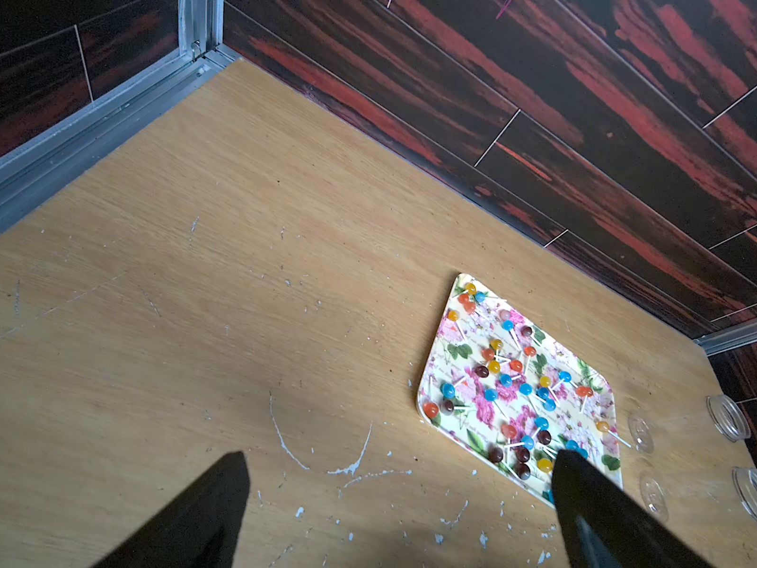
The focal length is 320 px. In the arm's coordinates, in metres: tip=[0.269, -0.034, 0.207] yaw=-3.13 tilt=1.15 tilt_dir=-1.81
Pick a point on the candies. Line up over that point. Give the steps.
Candies: pixel (506, 380)
Going straight down, the gripper lands at: (267, 505)
Gap right in the picture: about 0.252 m
Gap up in the picture: about 0.125 m
Picture right, in the arm's axes = (cos(yaw), sin(yaw)) = (cos(-3.13), sin(-3.13)) = (-1.000, -0.012)
Picture up, in the arm's axes = (-sin(yaw), cos(yaw)) = (0.012, -1.000)
Move = gap right * picture right + gap up * picture up = 0.252 * (-1.000, -0.012) + 0.125 * (0.012, -1.000) = (-0.251, -0.128) m
New position = tip + move = (0.269, -0.034) + (-0.251, -0.128) = (0.018, -0.162) m
Length of the move = sqrt((-0.251)^2 + (-0.128)^2) = 0.282 m
Lined up already (within 0.02 m)? 0.282 >= 0.02, so no
